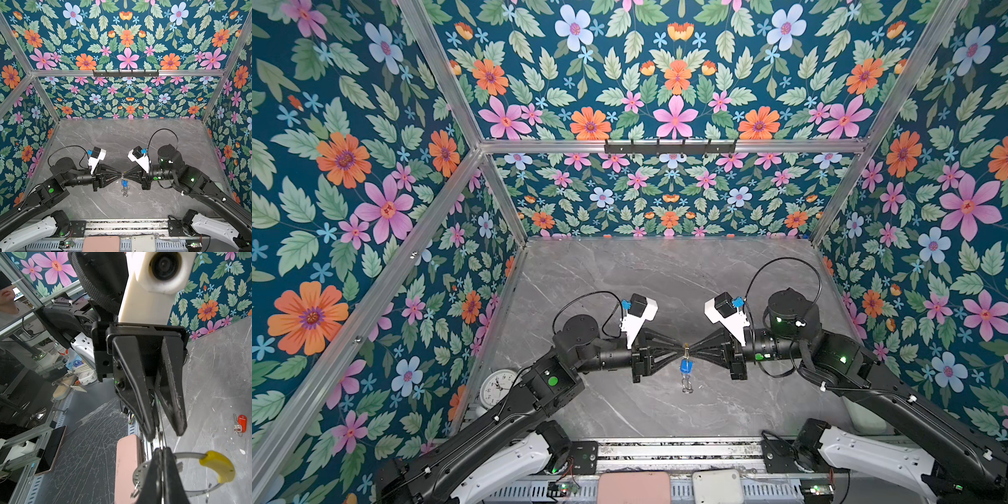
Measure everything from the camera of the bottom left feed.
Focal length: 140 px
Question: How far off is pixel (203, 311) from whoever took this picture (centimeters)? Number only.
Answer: 61.6

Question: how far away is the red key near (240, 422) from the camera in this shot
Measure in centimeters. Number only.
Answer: 32.5

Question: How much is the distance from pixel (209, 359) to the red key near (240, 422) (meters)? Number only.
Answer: 0.268

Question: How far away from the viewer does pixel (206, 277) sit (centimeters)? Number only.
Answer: 52.6

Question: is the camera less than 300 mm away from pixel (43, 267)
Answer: no

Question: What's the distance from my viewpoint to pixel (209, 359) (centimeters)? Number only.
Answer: 51.5

